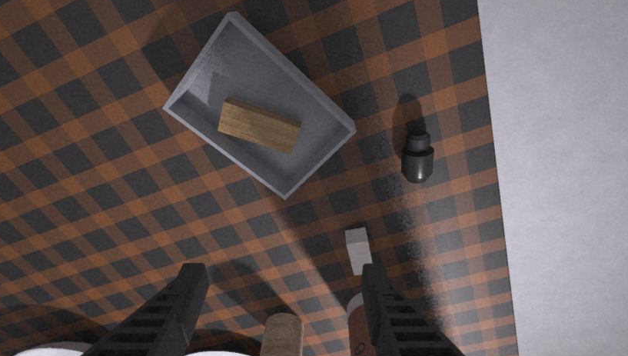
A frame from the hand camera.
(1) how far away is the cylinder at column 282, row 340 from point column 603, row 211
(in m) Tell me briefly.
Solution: They're about 1.217 m apart.
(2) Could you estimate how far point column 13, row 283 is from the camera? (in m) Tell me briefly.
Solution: About 0.340 m.
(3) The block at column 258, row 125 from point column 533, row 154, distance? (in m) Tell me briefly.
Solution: 0.994 m or so.
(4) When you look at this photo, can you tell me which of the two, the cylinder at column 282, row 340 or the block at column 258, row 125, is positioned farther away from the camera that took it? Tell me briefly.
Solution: That would be the cylinder.
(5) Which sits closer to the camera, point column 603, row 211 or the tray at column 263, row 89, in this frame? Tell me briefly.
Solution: The tray at column 263, row 89 is nearer the lens.
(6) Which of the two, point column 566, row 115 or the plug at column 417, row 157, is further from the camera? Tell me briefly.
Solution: My answer is point column 566, row 115.
